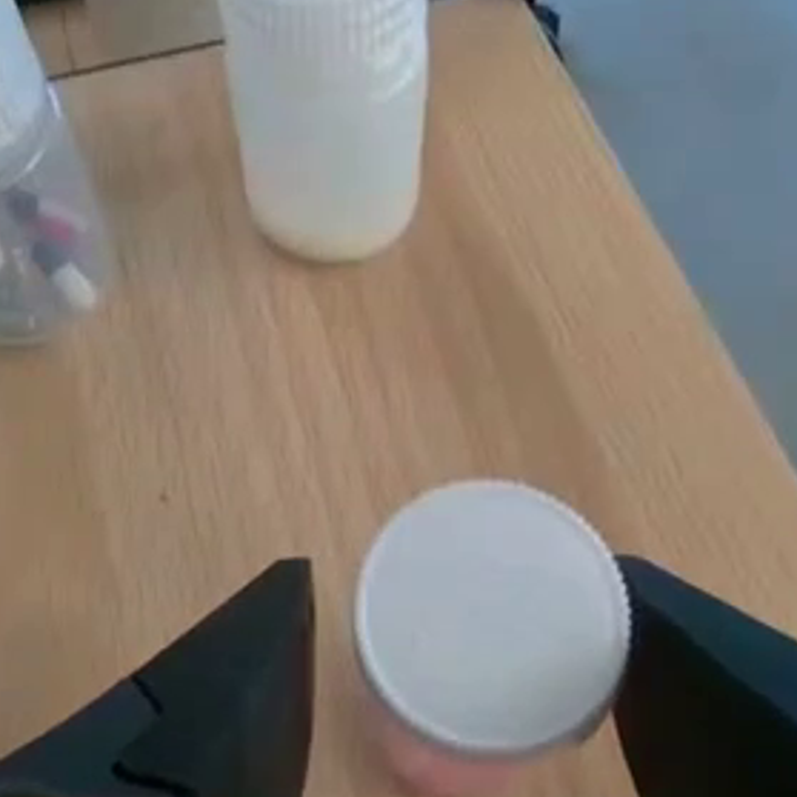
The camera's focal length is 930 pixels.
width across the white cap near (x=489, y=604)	0.025m.
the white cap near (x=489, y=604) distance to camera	0.086m.
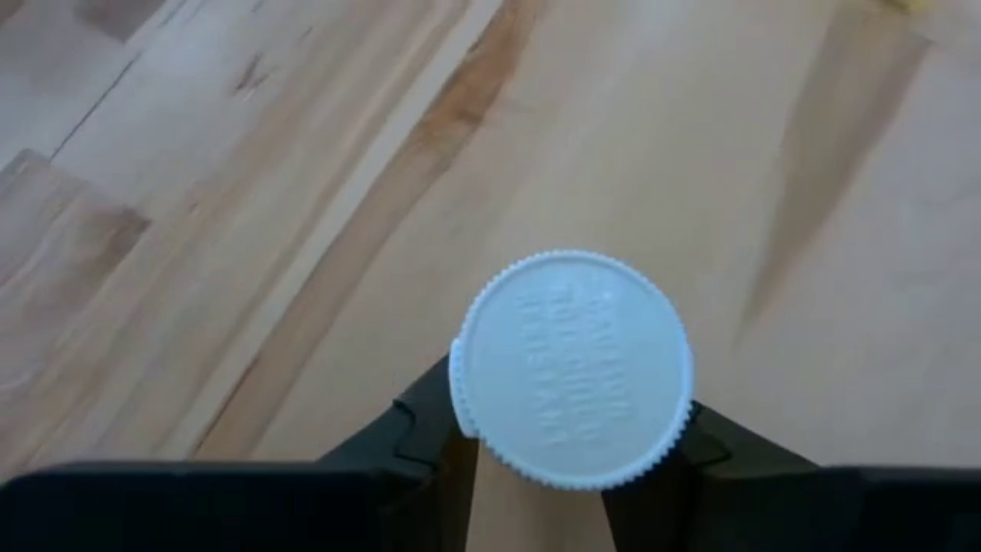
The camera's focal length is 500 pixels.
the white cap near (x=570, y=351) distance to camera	0.057m.
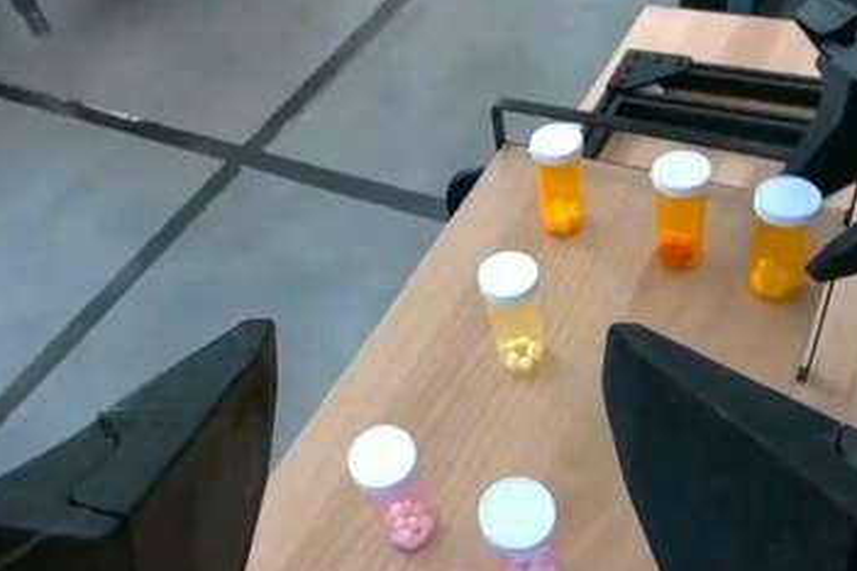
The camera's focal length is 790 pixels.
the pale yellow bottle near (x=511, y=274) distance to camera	0.352m.
